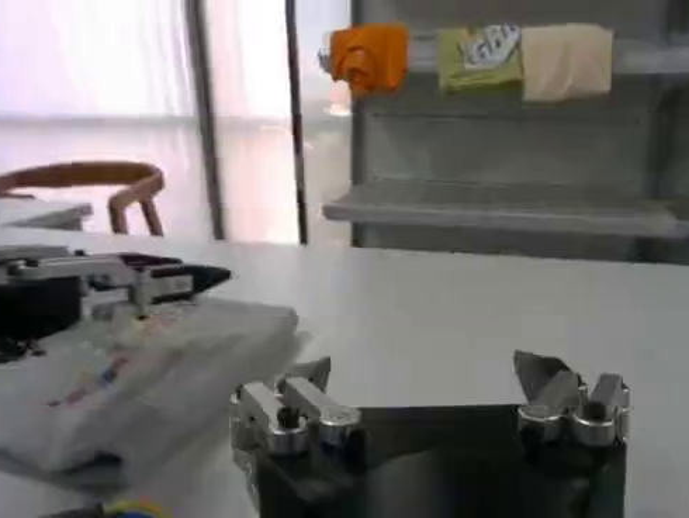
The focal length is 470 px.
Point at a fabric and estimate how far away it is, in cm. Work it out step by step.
Pixel: (567, 51)
Endpoints: (523, 64), (611, 60)
Size in pixels = √((611 - 523)² + (64 - 60)²) = 88 px
Physical size ≈ 19.1 cm
Depth = focal length × physical size / size in pixels = 470 × 19.1 / 88 = 102.0 cm
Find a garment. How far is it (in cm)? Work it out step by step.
Pixel: (480, 62)
Endpoints: (437, 60), (518, 54)
Size in pixels = √((518 - 437)² + (60 - 54)²) = 81 px
Physical size ≈ 18.3 cm
Depth = focal length × physical size / size in pixels = 470 × 18.3 / 81 = 106.2 cm
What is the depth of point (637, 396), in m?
0.325
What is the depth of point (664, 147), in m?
1.354
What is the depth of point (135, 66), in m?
1.871
